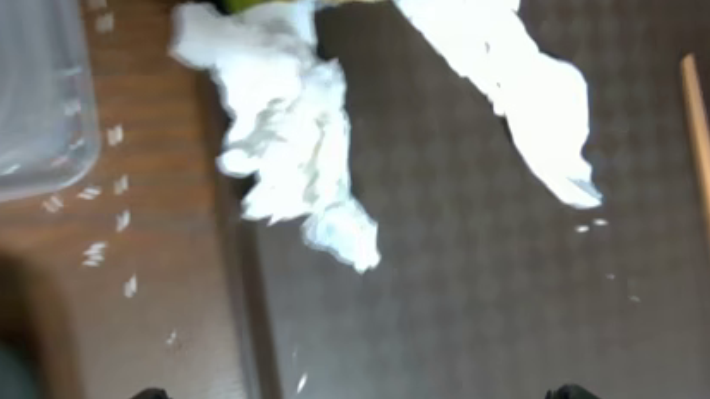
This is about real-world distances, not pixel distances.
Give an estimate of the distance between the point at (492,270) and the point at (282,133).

They're about 124 mm apart.

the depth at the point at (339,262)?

It's about 257 mm away.

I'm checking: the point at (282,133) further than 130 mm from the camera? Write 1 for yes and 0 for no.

1

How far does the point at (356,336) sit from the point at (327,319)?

approx 17 mm

